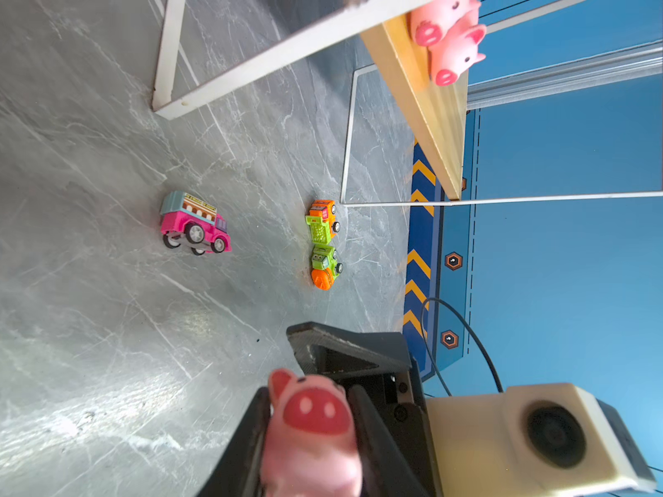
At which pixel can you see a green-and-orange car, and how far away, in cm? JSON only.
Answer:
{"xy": [325, 266], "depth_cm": 35.5}

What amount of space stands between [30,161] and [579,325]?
2.993ft

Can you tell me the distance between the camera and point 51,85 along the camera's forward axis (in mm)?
138

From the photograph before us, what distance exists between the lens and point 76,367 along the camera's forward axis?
156 mm

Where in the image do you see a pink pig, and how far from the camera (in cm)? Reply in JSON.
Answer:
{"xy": [313, 431], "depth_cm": 7.4}

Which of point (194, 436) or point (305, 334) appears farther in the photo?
point (194, 436)

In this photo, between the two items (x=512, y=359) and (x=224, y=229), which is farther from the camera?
(x=512, y=359)

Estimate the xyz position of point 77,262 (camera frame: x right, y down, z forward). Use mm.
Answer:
(-150, 8, 153)

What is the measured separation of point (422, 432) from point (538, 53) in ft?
2.643

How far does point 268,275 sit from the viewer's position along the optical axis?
297 millimetres

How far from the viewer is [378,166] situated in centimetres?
56.1

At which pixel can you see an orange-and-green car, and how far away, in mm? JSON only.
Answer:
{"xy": [321, 220], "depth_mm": 340}

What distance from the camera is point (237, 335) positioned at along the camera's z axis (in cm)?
26.4

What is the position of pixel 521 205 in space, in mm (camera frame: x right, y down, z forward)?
(467, -101, 729)

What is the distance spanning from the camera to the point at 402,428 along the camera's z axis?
0.512ft

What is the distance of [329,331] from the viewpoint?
5.16 inches

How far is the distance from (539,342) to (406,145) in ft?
1.773

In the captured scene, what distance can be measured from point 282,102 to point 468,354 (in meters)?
0.738

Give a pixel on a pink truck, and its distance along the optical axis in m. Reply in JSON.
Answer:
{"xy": [195, 224], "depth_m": 0.186}

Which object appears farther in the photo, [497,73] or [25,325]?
[497,73]

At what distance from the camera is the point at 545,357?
27.36 inches
